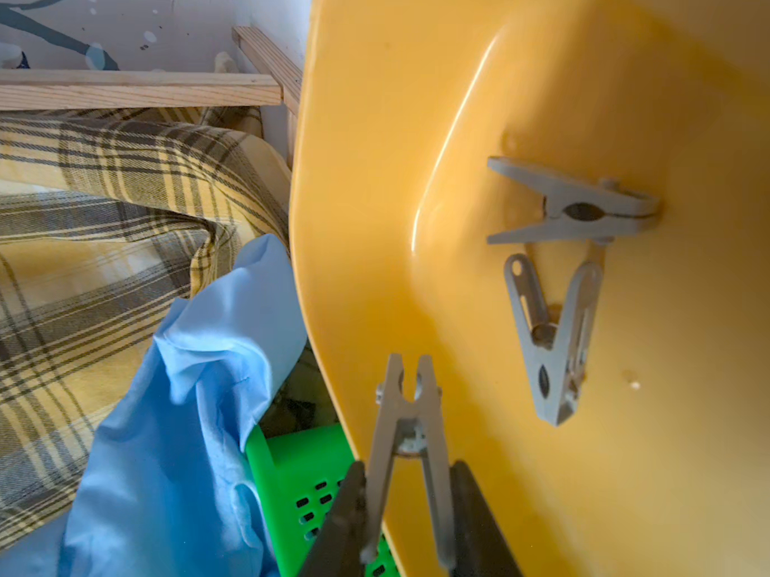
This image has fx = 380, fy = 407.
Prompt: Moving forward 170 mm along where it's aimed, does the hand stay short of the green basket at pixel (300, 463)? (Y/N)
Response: N

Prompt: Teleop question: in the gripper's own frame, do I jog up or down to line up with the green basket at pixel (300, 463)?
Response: down

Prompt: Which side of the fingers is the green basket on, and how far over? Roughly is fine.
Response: 59 mm to the left

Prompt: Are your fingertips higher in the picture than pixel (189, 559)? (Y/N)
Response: Y

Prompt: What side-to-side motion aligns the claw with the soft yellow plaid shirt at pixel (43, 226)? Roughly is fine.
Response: 275 mm to the left

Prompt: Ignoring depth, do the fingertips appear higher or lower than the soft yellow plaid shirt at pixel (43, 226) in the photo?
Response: lower

